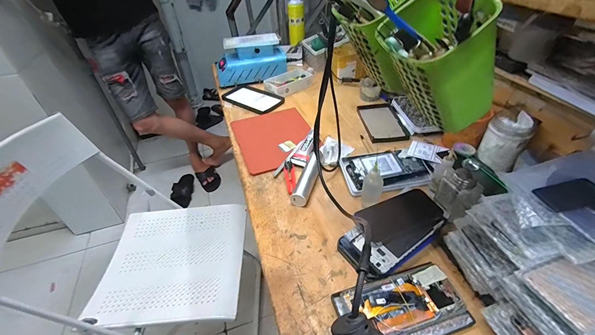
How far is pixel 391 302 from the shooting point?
39.8 centimetres

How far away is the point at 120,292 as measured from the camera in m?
0.75

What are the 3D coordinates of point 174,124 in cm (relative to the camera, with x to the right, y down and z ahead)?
(-59.6, -20.9, 138.1)

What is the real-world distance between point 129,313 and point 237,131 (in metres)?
0.53

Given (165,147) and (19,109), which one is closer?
(19,109)

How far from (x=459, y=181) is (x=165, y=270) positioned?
2.510 ft

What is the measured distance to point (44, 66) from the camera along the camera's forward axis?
114.4 cm

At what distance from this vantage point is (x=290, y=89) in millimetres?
918

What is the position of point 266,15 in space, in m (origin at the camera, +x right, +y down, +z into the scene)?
(-0.164, -0.813, 1.531)

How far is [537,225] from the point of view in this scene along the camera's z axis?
34.1 centimetres

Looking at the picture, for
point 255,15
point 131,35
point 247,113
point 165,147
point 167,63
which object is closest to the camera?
point 247,113

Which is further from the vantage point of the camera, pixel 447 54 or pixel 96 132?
pixel 96 132

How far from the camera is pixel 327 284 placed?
448 mm

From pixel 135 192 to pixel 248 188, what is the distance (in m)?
1.18

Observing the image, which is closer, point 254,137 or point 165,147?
point 254,137

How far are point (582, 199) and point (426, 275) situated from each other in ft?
0.69

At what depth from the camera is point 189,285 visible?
29.65 inches

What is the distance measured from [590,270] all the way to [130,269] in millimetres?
947

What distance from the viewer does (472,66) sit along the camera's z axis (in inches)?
10.26

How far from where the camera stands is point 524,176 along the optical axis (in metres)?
0.39

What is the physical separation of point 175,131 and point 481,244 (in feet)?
4.45

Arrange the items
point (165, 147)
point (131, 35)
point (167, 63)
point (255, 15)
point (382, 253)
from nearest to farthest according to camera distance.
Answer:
point (382, 253) < point (131, 35) < point (167, 63) < point (255, 15) < point (165, 147)

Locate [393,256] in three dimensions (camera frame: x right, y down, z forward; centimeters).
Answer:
(15.0, 13.9, 44.7)
